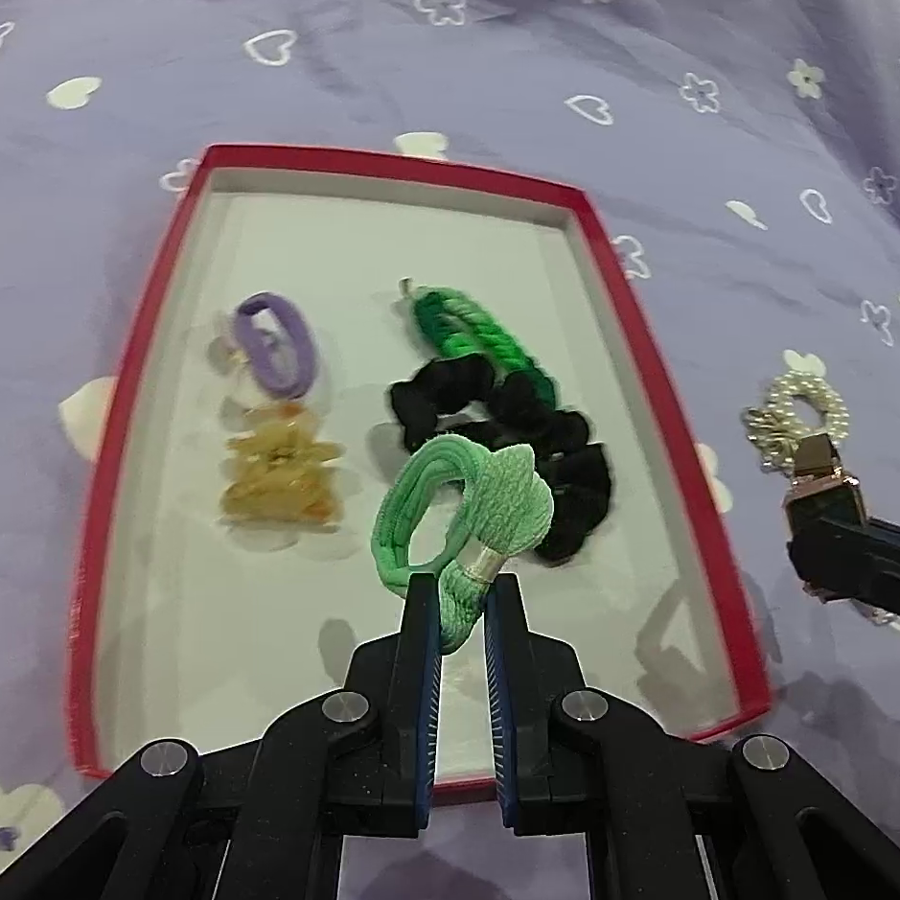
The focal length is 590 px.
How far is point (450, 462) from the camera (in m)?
0.13
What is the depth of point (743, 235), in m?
0.38
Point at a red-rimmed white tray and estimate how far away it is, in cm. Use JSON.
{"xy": [201, 623], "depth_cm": 16.6}
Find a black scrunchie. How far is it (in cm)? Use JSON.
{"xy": [574, 467], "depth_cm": 21.3}
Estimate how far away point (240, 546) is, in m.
0.18
